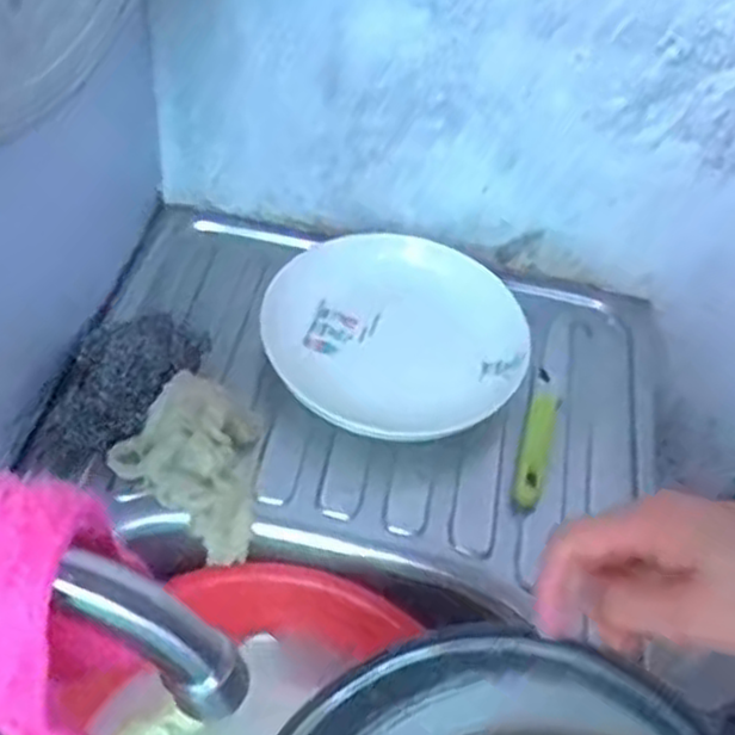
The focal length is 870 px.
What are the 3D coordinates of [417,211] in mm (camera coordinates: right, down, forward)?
(40, -128, 724)

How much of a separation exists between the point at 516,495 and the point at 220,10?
408 millimetres

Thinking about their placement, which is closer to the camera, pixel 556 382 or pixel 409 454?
pixel 409 454

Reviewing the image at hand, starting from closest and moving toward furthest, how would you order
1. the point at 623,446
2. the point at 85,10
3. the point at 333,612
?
the point at 85,10 → the point at 333,612 → the point at 623,446

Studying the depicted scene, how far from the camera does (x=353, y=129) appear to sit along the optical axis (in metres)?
0.679

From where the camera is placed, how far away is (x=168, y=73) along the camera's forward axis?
667 mm

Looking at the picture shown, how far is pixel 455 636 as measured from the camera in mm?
410

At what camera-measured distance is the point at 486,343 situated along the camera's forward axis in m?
0.678

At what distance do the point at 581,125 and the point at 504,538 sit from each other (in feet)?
0.998

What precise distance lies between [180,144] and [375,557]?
14.38 inches

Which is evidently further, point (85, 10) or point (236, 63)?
point (236, 63)

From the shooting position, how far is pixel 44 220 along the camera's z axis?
0.728m

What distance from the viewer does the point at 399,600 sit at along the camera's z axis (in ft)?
1.905

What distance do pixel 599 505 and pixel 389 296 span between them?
0.223 metres

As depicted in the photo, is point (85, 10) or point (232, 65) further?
point (232, 65)

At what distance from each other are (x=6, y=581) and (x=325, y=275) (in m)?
0.518

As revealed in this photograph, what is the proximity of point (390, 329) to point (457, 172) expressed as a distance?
13.5 cm

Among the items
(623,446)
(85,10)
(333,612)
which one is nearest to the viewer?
(85,10)

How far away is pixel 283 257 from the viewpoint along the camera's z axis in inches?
30.27

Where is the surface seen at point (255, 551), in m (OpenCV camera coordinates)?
(-0.075, 0.124, 0.582)

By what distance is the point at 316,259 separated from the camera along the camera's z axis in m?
0.693

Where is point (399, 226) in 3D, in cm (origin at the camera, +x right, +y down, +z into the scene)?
(2.6, -11.8, 73.3)

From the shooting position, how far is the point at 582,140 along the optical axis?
25.95 inches
